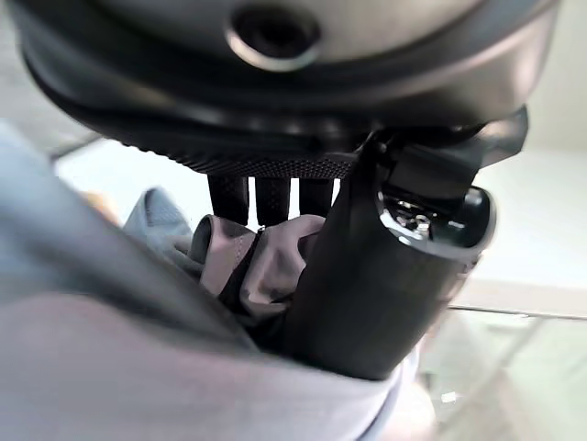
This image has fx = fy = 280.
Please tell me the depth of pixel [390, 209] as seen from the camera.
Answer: Approximately 7 centimeters.
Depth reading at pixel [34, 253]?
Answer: Approximately 7 centimeters.
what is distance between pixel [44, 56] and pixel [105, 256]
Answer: Approximately 5 centimeters.
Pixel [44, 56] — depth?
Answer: Approximately 5 centimeters.
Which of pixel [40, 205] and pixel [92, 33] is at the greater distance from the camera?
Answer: Pixel [40, 205].
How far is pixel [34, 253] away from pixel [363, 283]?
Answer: Approximately 9 centimeters.
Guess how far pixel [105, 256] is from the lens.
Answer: Approximately 8 centimeters.
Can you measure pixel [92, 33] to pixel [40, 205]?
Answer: Approximately 6 centimeters.
